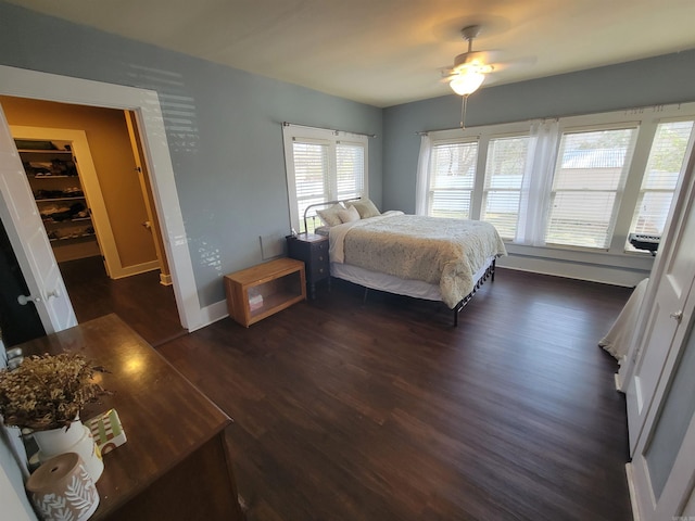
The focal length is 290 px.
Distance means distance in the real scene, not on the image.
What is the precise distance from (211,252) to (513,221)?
4072 millimetres

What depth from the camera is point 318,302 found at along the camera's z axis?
138 inches

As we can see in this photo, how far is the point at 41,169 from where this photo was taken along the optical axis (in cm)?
443

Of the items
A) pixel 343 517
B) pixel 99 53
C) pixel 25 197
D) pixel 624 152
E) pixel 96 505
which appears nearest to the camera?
pixel 96 505

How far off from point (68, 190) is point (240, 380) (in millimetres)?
4997

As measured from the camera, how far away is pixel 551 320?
2889 millimetres

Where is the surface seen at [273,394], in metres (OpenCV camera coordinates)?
(-0.52, 0.95, 2.05)

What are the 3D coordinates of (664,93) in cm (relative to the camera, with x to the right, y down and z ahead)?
(334, -176, 307)

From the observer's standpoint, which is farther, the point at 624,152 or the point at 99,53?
the point at 624,152

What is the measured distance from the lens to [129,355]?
4.51 ft

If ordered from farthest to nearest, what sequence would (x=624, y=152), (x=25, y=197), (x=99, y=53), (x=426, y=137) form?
(x=426, y=137), (x=624, y=152), (x=99, y=53), (x=25, y=197)

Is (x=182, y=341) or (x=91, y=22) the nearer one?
(x=91, y=22)

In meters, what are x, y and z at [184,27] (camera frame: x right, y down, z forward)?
(-1.17, -1.67, 2.09)

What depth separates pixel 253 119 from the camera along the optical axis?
3145 mm

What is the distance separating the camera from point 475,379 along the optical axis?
2.15 meters

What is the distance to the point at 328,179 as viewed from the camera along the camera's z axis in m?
4.26

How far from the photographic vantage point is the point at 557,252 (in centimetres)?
397

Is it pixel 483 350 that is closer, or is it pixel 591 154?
pixel 483 350

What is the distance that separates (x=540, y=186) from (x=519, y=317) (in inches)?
77.9

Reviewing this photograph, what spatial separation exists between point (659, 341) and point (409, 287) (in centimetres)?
190

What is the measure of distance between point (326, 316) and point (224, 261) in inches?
49.2

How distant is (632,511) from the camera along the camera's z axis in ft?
4.24

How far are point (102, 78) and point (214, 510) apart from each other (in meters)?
2.81
